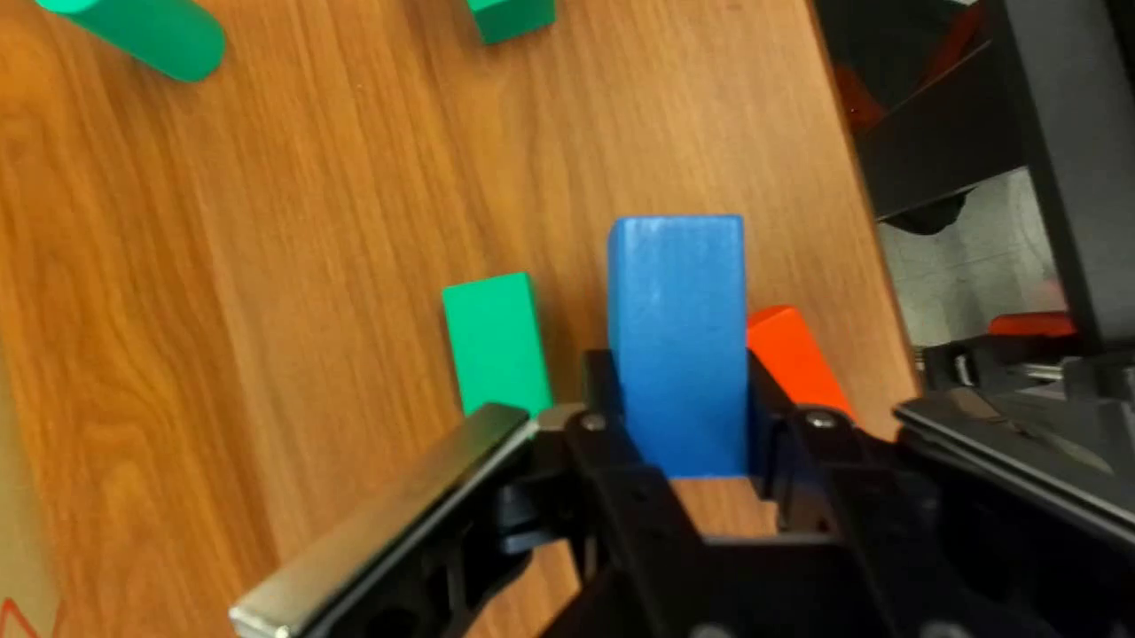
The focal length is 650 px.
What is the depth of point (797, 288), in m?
0.242
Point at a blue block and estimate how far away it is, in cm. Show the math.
Position in the image: (676, 255)
Endpoints: (675, 217), (680, 476)
Apparent size = √((680 - 675)² + (476 - 217)²) = 259 px
True size ≈ 6.1 cm
Depth = focal length · true size / apparent size = 650 · 6.1 / 259 = 15.3 cm
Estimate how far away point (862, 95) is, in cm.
87.4
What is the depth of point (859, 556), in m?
0.082
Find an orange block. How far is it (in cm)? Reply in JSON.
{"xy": [782, 344], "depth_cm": 20.6}
